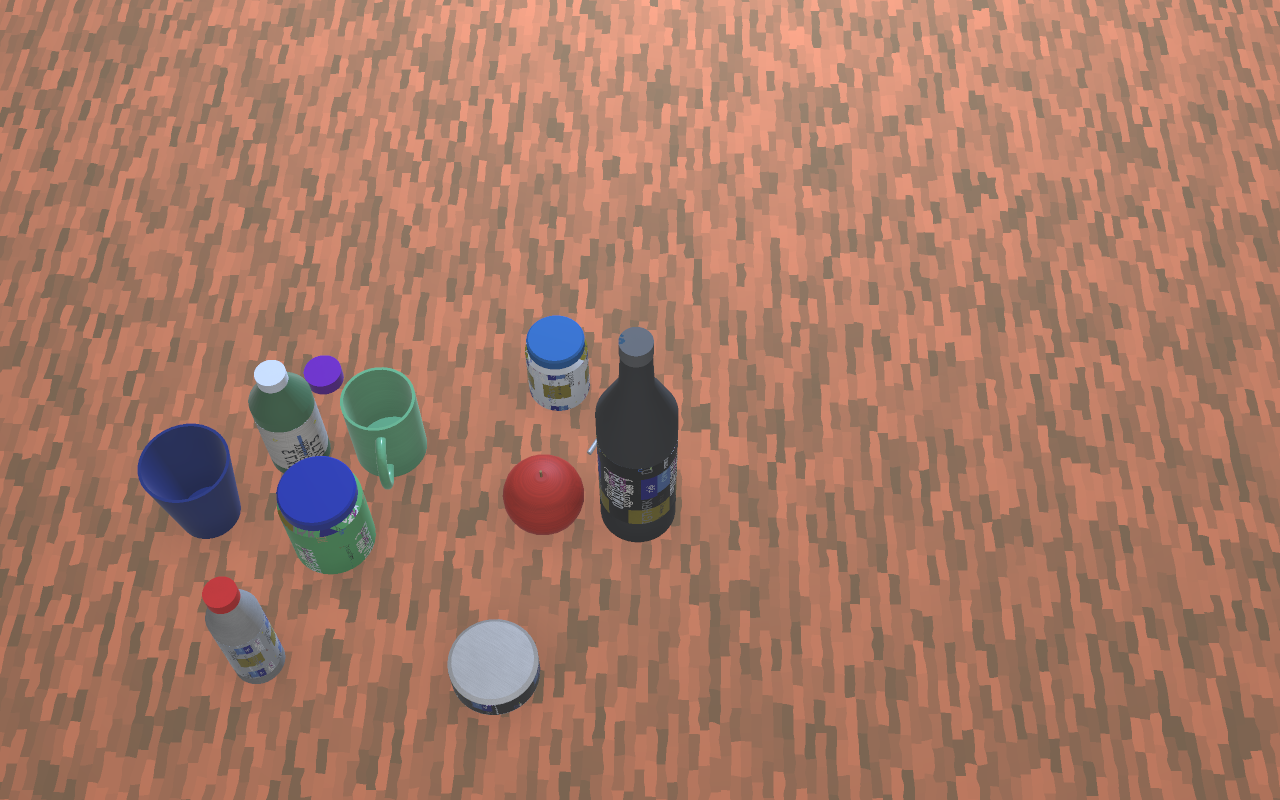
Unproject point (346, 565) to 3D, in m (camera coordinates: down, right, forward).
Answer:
(0.162, -0.287, 1.432)

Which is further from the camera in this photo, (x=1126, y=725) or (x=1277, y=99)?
(x=1277, y=99)

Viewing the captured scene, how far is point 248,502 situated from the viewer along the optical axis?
1490 millimetres

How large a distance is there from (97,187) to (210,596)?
0.67 m

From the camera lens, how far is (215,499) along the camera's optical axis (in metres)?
1.40

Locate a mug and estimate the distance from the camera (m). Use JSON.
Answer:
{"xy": [382, 408], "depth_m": 1.523}

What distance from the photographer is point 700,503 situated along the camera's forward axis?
1487 mm

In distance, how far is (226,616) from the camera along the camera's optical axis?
4.192 ft

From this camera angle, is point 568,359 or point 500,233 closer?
point 568,359

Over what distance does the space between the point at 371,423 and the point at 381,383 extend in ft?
0.22

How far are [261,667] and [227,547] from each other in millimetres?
157

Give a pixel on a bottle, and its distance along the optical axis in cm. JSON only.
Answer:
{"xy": [637, 445], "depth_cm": 130.4}

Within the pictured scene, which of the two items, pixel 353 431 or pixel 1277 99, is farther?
pixel 1277 99

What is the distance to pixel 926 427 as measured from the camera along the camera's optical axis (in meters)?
1.53

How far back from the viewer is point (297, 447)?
1.46m

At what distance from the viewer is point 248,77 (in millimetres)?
1804

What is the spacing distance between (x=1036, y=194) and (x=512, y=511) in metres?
0.73

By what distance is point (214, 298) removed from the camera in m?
1.63

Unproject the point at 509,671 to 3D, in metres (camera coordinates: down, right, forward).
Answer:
(0.252, -0.121, 1.355)
